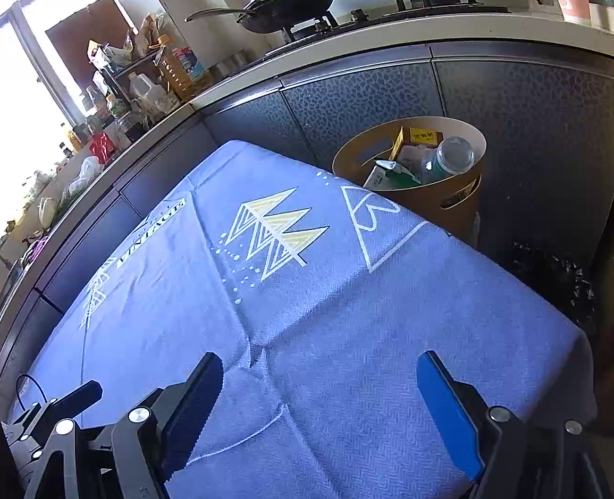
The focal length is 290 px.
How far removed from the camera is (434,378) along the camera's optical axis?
0.299ft

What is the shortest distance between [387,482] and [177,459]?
11.0 centimetres

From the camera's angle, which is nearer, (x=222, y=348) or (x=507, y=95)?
(x=222, y=348)

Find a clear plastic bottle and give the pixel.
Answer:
[450,158]

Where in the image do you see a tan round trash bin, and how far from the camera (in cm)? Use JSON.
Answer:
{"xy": [457, 194], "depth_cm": 29.9}

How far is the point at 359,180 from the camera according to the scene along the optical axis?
428mm

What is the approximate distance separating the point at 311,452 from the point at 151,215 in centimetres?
51.2

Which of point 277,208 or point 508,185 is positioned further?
point 508,185

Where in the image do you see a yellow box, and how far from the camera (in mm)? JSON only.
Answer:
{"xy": [420, 138], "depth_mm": 342}

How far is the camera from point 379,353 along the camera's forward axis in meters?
0.162

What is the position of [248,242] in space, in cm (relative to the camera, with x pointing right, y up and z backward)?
(-5.9, 0.8, -28.7)

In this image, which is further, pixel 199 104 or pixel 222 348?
pixel 199 104

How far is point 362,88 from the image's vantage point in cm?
52.4

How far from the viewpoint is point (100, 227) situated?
68.1cm

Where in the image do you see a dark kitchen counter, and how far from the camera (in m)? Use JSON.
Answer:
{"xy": [416, 80], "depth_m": 0.446}

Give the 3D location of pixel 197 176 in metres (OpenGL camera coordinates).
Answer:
(-0.201, 0.137, -0.494)

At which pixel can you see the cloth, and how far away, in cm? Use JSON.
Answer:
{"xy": [323, 321], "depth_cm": 19.2}

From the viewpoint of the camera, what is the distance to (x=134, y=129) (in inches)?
38.43

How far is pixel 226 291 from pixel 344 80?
50.3 cm

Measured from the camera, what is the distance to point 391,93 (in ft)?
1.628

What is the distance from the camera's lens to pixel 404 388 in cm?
14.2

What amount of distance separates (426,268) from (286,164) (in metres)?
0.239
